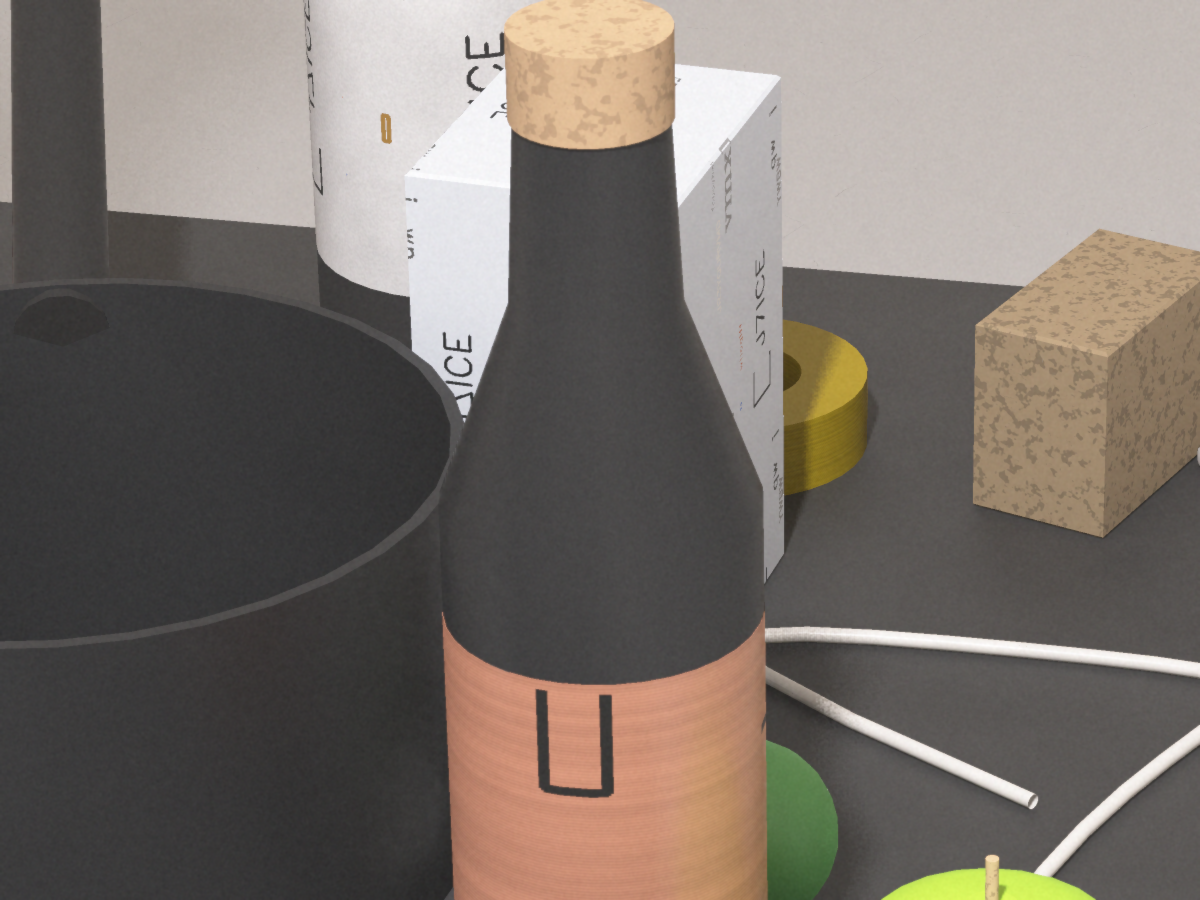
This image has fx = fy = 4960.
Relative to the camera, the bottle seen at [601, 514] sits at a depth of 88.5 cm.
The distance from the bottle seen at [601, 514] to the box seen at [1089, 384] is 30.9 cm.
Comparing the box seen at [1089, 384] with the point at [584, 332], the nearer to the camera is the point at [584, 332].
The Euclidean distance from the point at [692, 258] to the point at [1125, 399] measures 14.8 cm.
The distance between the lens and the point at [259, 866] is 99.3 cm.
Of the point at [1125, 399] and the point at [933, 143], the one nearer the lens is the point at [1125, 399].
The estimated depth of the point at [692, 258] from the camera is 107.9 cm.
